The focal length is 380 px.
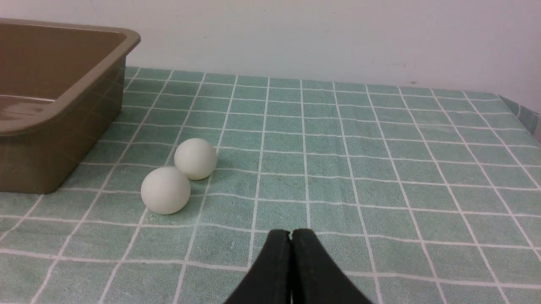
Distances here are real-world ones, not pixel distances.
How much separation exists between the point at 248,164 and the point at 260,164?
0.013 m

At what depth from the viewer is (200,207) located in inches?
13.79

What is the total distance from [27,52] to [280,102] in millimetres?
310

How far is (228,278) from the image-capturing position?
11.43 inches

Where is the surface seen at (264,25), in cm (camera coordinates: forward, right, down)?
(53.7, -1.9, -18.7)

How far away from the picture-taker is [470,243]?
333mm

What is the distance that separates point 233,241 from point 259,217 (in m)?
0.036

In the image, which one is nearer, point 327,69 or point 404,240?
point 404,240

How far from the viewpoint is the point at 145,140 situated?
0.432 m

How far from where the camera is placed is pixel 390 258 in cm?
31.4

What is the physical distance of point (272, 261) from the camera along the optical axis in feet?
0.306

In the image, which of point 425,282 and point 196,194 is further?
point 196,194

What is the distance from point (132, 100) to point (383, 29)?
1.163 ft

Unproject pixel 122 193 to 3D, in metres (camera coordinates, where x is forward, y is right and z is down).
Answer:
(0.361, -0.146, 0.033)

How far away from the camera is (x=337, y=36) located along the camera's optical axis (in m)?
0.543

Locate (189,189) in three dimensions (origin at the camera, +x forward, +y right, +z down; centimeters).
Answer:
(34.1, -7.9, 2.7)

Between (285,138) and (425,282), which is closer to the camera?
(425,282)

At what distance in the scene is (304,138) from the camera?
0.452 metres

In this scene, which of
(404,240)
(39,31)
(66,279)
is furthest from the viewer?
(39,31)

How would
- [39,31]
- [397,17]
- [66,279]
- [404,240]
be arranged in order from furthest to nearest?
[397,17] > [39,31] > [404,240] > [66,279]

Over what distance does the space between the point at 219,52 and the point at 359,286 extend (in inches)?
15.87

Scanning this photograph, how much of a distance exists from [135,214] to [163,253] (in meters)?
0.057

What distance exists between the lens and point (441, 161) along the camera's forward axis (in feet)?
1.404
